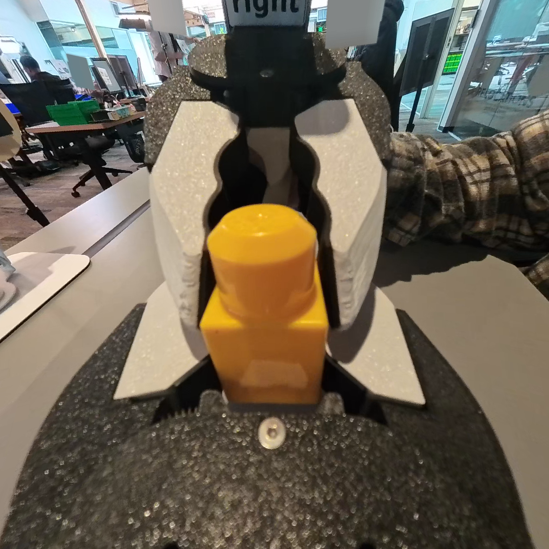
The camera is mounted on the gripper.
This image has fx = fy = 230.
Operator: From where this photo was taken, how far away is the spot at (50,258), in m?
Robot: 0.360
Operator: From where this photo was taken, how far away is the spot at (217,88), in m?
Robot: 0.101
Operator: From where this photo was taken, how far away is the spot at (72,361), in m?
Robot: 0.226
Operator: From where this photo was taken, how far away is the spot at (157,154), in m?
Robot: 0.081
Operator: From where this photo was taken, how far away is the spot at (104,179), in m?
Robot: 2.141
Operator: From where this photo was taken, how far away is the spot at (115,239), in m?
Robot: 0.394
